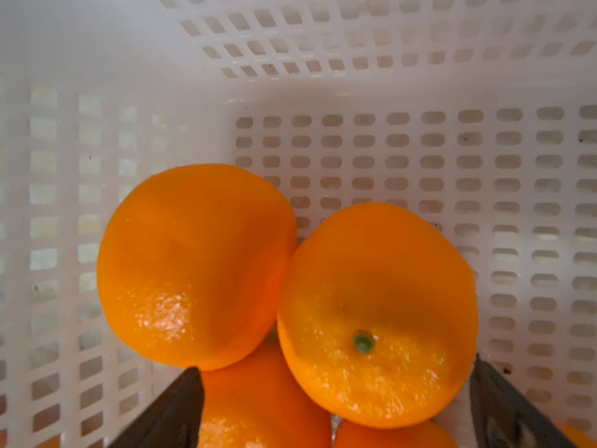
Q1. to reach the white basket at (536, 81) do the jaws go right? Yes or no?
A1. Yes.

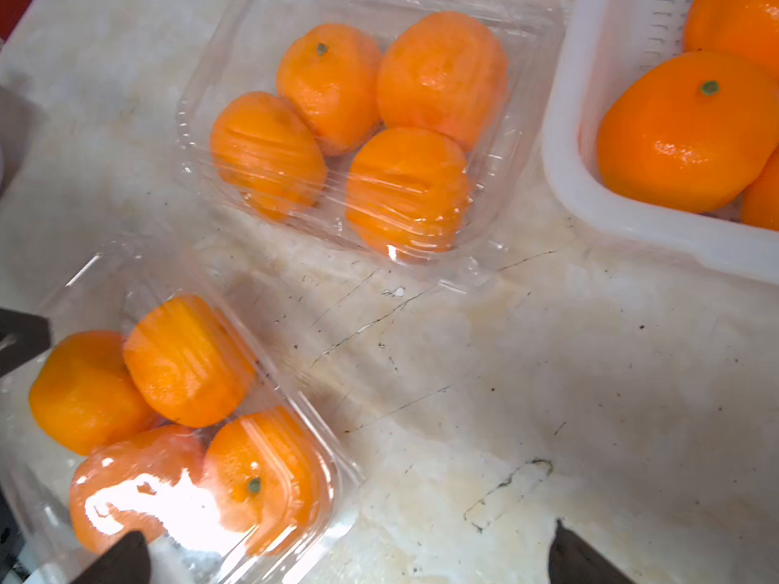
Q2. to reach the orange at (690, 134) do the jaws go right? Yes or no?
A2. Yes.

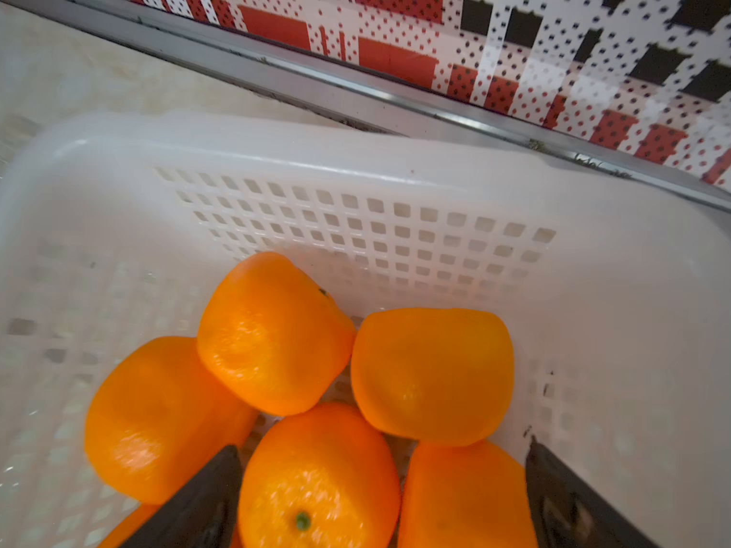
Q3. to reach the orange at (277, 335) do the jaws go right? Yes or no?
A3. No.

